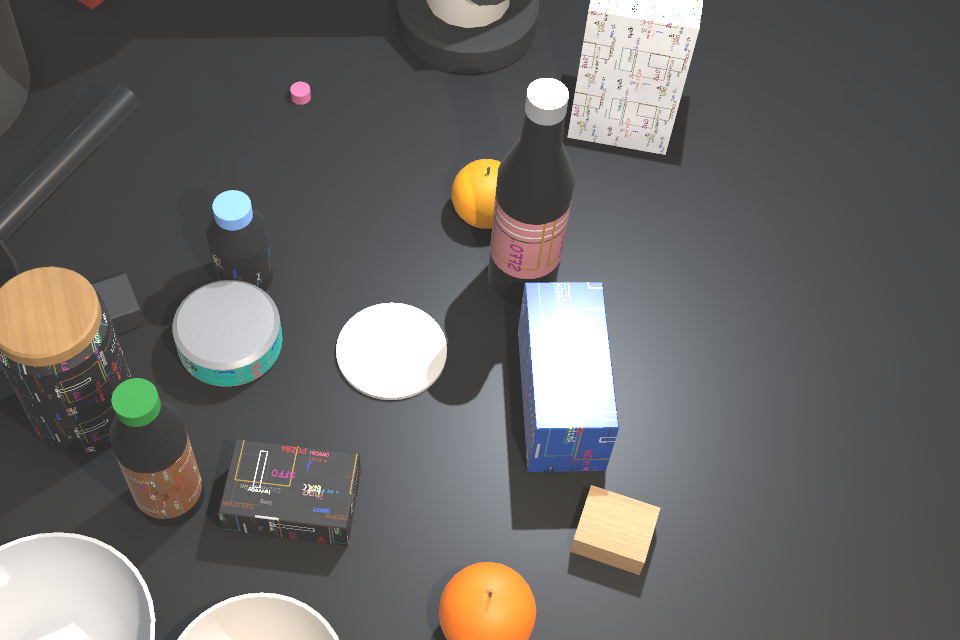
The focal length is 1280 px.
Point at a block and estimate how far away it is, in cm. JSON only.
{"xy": [615, 530], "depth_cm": 95.9}
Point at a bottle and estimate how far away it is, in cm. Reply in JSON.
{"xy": [155, 454], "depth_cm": 87.5}
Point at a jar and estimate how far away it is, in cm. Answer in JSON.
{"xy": [61, 356], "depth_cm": 88.1}
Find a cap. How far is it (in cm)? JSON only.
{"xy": [300, 93], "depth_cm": 118.9}
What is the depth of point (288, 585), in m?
0.949
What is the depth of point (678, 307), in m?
1.098
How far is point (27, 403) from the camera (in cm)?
93.4
